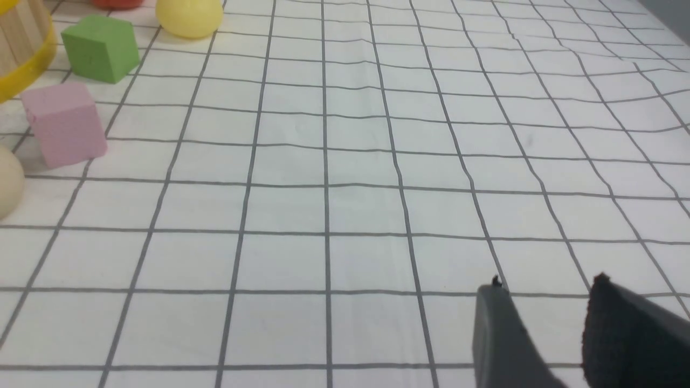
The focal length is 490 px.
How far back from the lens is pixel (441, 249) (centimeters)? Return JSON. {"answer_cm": 29.2}
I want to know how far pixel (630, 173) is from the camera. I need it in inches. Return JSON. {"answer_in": 14.3}
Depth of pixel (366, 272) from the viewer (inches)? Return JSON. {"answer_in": 10.8}
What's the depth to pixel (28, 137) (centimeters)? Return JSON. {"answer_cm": 32.7}
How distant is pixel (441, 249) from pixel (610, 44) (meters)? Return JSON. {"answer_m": 0.373}
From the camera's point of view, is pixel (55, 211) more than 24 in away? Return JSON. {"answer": false}
